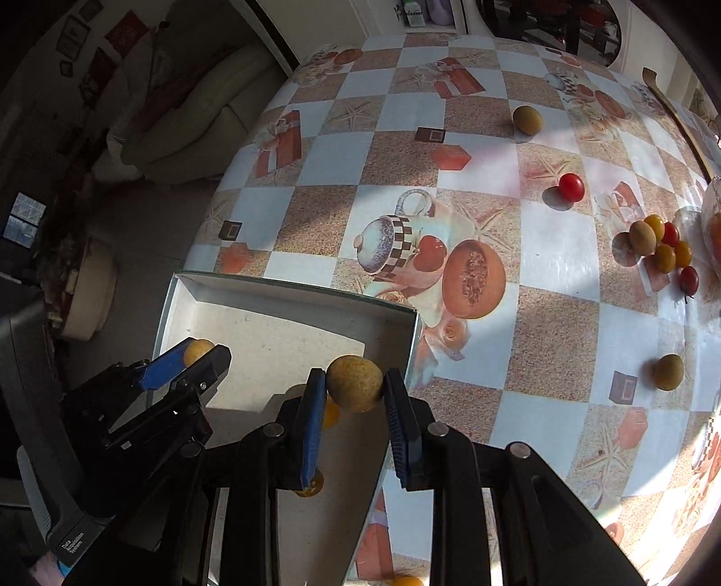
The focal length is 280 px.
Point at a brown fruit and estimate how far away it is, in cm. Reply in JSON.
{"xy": [354, 381], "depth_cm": 11.0}
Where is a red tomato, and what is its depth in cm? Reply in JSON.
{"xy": [572, 188], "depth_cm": 13.6}
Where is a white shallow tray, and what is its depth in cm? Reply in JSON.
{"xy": [281, 330], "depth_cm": 19.8}
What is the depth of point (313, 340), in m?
0.188
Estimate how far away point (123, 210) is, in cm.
170.8
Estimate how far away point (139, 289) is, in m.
1.268
